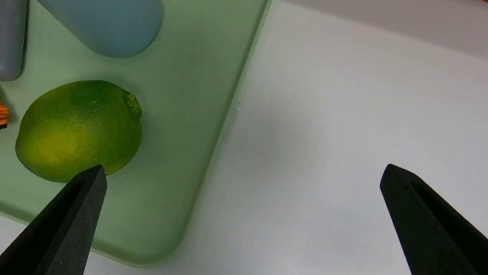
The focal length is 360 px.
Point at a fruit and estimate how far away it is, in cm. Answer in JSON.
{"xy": [81, 127], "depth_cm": 22.1}
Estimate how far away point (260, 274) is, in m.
0.269
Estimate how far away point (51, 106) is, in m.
0.224
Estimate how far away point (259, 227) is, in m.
0.270
